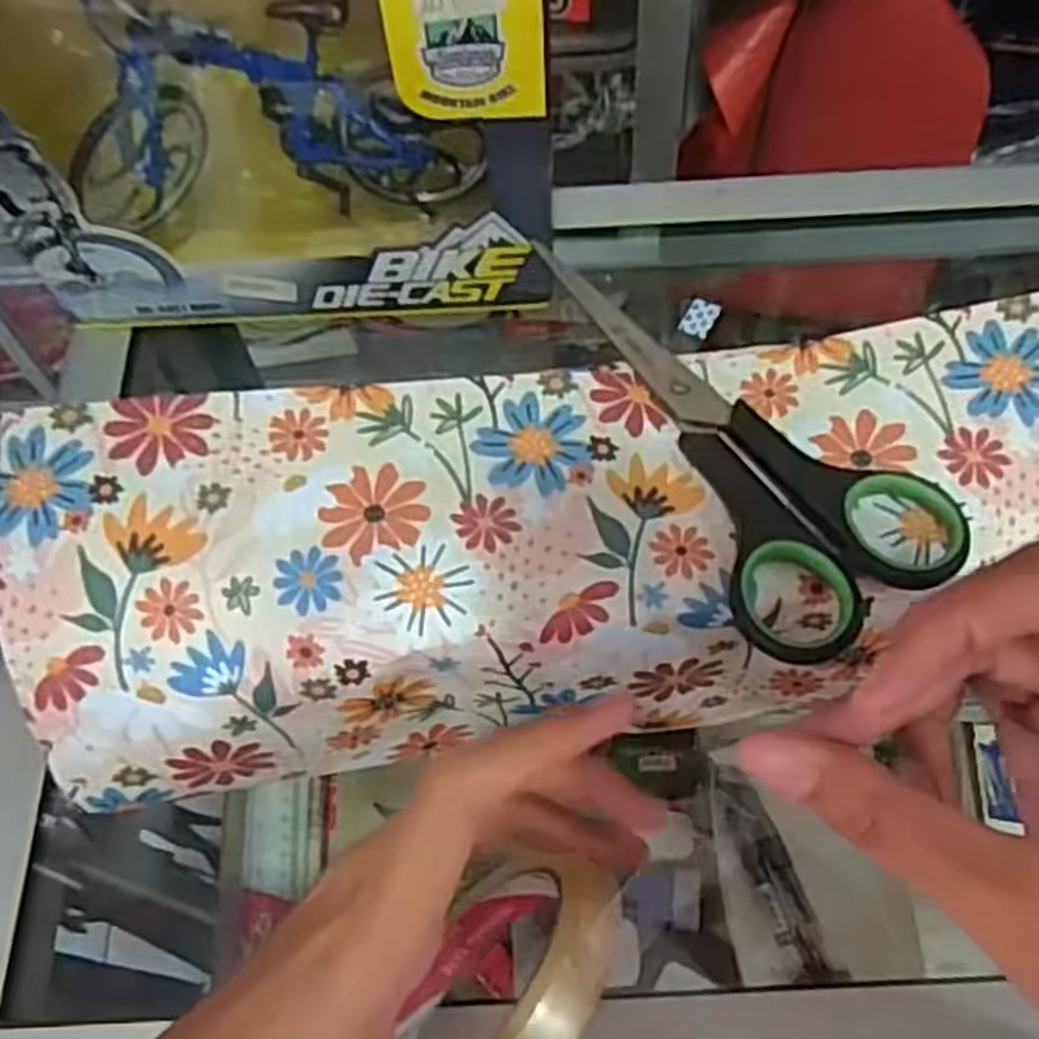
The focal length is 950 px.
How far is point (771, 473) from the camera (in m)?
0.263
